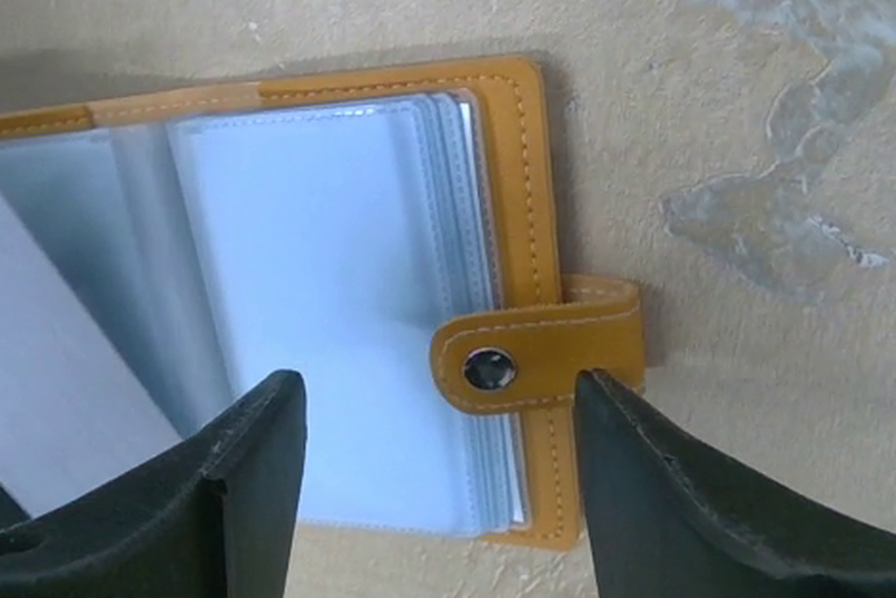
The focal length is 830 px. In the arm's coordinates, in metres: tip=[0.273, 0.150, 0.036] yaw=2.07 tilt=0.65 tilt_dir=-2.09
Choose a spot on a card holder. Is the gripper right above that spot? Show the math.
Card holder: at (558, 323)
Spot straight below the gripper: (455, 366)
Error right in the image ≈ 0.019 m
Error up in the image ≈ 0.009 m
Image right, in the arm's axes = (cos(yaw), sin(yaw)) = (cos(2.07), sin(2.07)) = (-0.479, 0.878)
Image up, in the arm's axes = (-sin(yaw), cos(yaw)) = (-0.878, -0.479)
Move = error right * image right + error up * image up = 0.019 * (-0.479, 0.878) + 0.009 * (-0.878, -0.479) = (-0.017, 0.012) m
Goal = tip + move = (0.273, 0.150) + (-0.017, 0.012) = (0.256, 0.162) m
Distance to move = sqrt((-0.017)^2 + 0.012^2) = 0.021 m
Lined up (within 0.02 m)? 0.021 >= 0.02, so no
